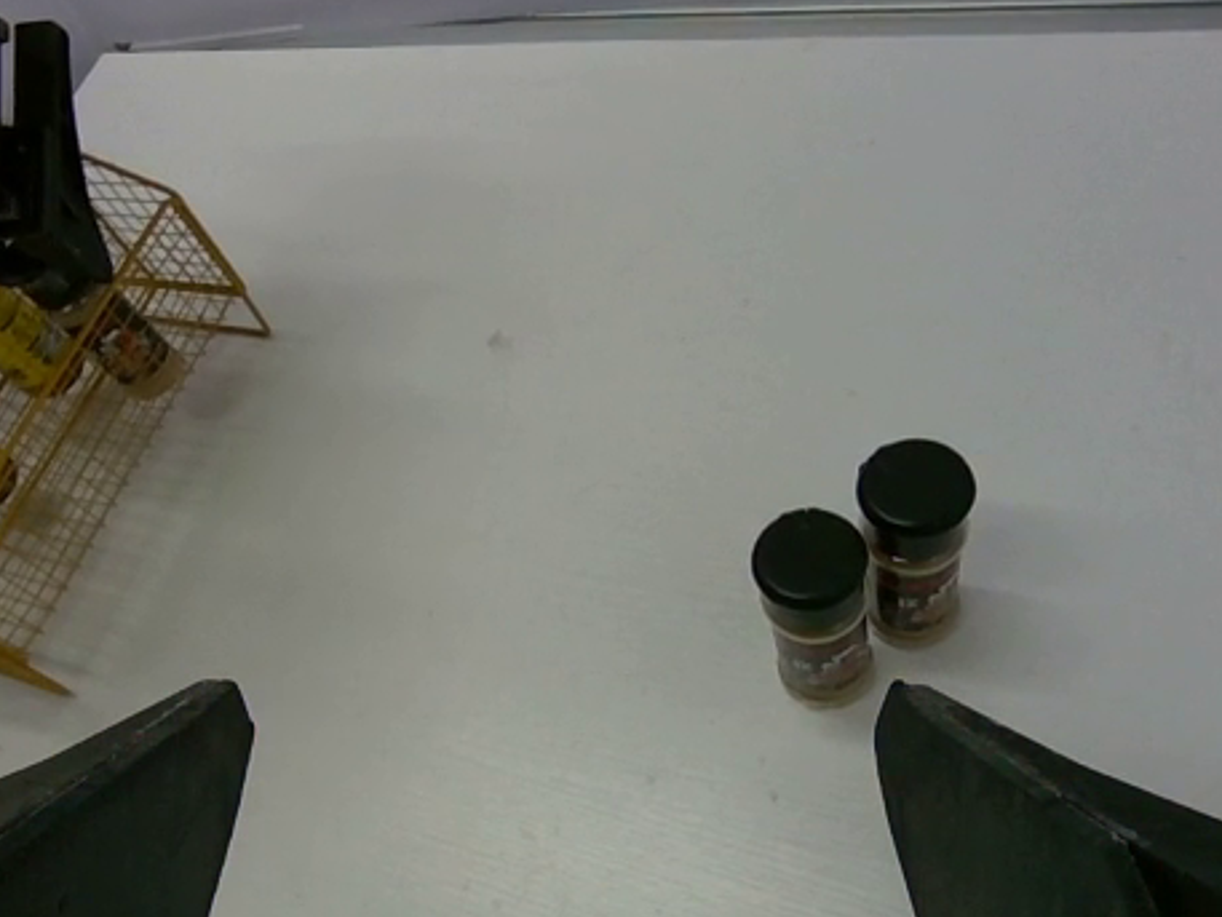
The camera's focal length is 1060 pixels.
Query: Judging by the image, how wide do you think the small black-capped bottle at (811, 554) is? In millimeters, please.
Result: 36 millimeters
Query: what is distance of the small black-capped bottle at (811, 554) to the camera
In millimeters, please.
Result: 372 millimeters
